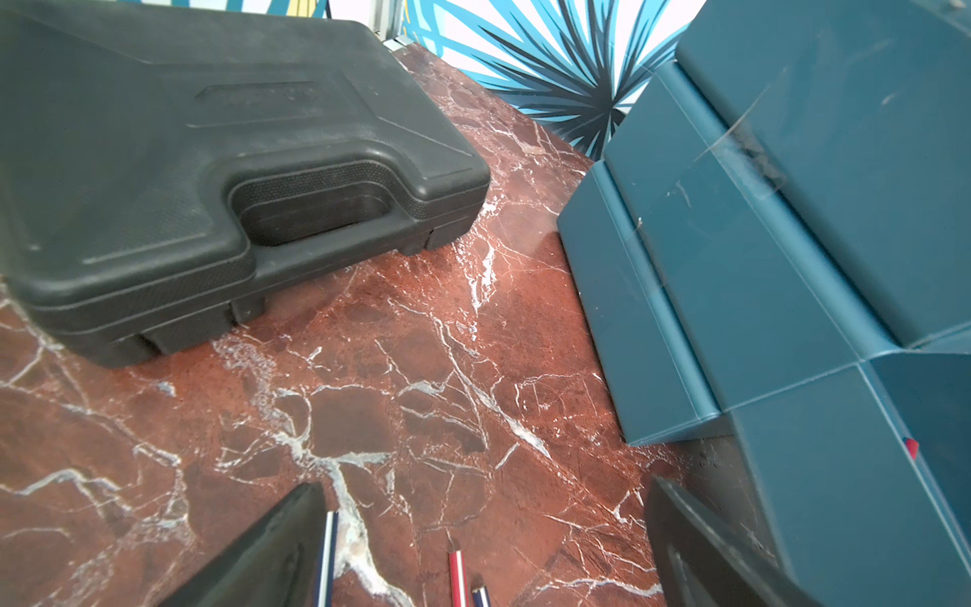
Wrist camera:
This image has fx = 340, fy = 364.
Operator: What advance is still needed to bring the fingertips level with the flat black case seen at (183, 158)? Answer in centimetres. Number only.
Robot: 10.6
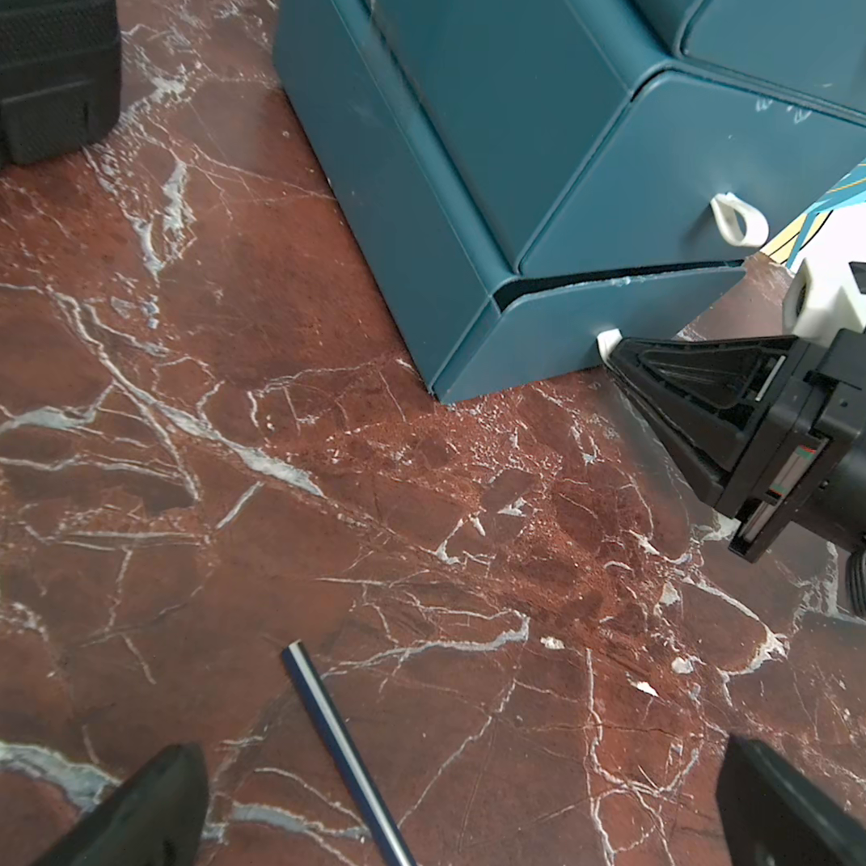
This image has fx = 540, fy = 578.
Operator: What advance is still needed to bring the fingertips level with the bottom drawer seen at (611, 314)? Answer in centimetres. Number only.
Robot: 19.8
